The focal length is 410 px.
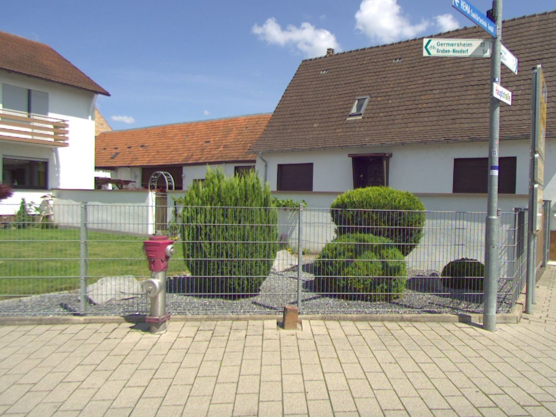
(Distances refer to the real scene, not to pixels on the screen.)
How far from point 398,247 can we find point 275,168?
10.5 meters

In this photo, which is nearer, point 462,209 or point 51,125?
point 462,209

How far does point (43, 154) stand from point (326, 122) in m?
12.4

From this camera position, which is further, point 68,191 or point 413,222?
point 68,191

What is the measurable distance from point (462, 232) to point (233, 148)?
16.3 m

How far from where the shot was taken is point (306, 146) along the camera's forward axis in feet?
51.4

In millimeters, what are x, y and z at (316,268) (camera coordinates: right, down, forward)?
(638, 944, 6617)

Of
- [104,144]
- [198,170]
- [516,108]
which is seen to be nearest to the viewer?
[516,108]

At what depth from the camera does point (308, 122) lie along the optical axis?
17.1m

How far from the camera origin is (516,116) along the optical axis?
468 inches

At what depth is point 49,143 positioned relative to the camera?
17.6 metres

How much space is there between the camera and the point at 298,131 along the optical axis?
16976mm

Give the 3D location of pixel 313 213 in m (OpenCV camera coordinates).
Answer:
(0.89, 0.12, 10.19)

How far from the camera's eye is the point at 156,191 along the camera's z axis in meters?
16.0

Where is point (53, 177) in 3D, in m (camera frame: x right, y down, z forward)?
(-9.95, -1.31, 19.03)

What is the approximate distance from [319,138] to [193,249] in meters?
10.9

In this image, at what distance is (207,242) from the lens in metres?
5.62

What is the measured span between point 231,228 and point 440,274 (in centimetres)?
440

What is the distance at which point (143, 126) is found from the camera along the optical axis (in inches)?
1205

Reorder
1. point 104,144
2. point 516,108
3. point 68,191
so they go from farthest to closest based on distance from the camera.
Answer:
point 104,144
point 68,191
point 516,108

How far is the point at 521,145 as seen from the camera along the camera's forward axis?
11.4m

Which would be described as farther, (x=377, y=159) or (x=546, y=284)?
(x=377, y=159)

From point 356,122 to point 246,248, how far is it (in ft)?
36.2
